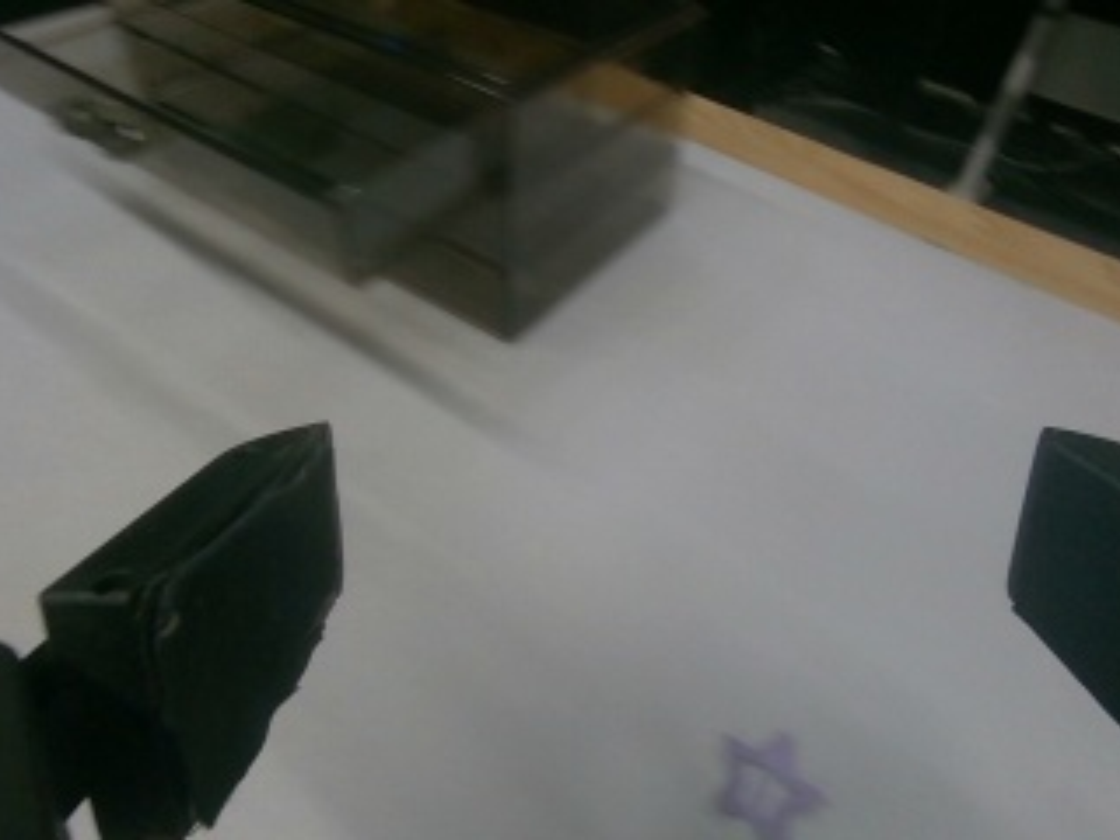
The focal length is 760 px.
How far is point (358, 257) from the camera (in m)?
0.230
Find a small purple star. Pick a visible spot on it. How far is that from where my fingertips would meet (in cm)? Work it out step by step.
Where the fingertips would meet: pixel (656, 478), depth: about 11.2 cm
Small purple star: pixel (764, 778), depth: about 20.6 cm
Ahead = object depth - fingertip depth = 20.6 - 11.2 = 9.4 cm
Right of the fingertips: about 3.7 cm
Down from the fingertips: about 8.9 cm
Distance = sqrt(ahead^2 + right^2 + down^2) = sqrt(9.4^2 + 3.7^2 + 8.9^2) = 13.5 cm
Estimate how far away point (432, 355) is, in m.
0.308
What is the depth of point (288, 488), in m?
0.077
